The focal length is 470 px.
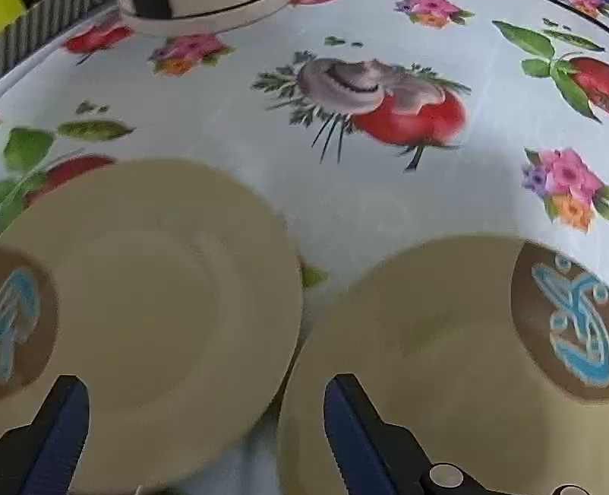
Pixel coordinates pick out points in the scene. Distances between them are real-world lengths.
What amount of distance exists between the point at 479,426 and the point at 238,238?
0.383 feet

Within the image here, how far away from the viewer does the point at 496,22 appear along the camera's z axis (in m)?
0.301

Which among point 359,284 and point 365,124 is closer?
point 359,284

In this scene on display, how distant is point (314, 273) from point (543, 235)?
110 mm

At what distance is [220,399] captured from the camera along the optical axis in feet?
0.497

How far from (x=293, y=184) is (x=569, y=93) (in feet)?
0.641

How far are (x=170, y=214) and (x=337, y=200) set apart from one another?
75mm

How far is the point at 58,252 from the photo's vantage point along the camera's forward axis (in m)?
0.190

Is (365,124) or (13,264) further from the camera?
(365,124)

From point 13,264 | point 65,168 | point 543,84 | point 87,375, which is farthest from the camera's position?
point 543,84

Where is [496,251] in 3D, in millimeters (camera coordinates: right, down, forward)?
(77, 1, 174)

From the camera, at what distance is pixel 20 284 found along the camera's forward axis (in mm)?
179

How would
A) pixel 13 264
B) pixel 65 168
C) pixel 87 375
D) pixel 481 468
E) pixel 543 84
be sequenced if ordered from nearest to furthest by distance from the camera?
pixel 481 468 → pixel 87 375 → pixel 13 264 → pixel 65 168 → pixel 543 84

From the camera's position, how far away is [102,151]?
0.240 meters

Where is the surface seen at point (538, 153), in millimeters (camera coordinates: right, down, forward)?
(128, -49, 226)

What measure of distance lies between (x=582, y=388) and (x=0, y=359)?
0.759 ft

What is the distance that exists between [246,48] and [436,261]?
7.66 inches

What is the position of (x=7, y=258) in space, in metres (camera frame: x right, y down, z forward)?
(-0.135, 0.004, 0.184)

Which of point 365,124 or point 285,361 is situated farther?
point 365,124

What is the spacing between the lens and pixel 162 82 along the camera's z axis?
27.1cm

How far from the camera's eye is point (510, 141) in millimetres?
231

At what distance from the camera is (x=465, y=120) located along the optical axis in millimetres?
240

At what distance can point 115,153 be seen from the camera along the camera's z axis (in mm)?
239
